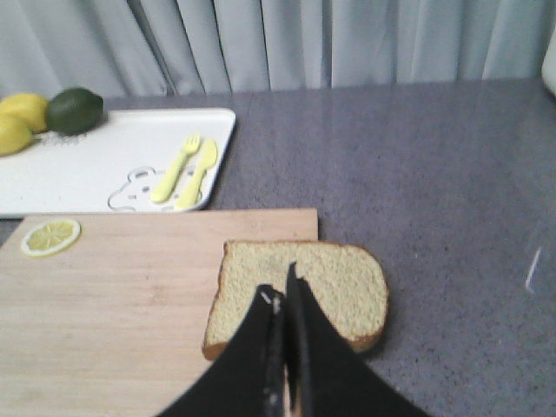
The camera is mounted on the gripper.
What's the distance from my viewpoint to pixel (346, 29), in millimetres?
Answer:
675 millimetres
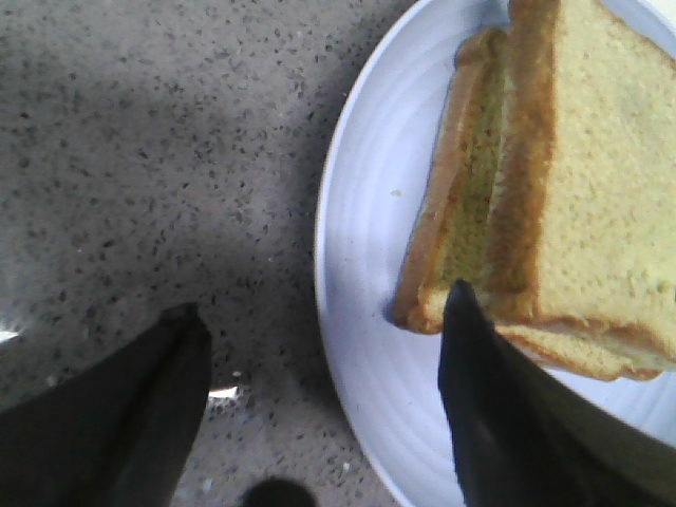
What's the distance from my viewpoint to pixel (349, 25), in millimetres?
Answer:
198 millimetres
